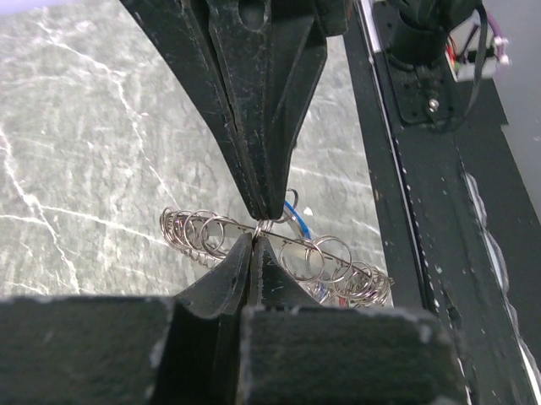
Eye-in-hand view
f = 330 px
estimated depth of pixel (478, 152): 357 mm
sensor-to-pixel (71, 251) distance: 393 mm
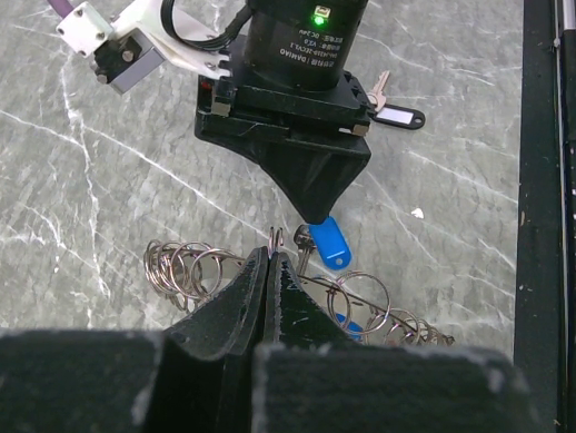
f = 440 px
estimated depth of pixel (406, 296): 312 mm
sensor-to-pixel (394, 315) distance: 307 mm
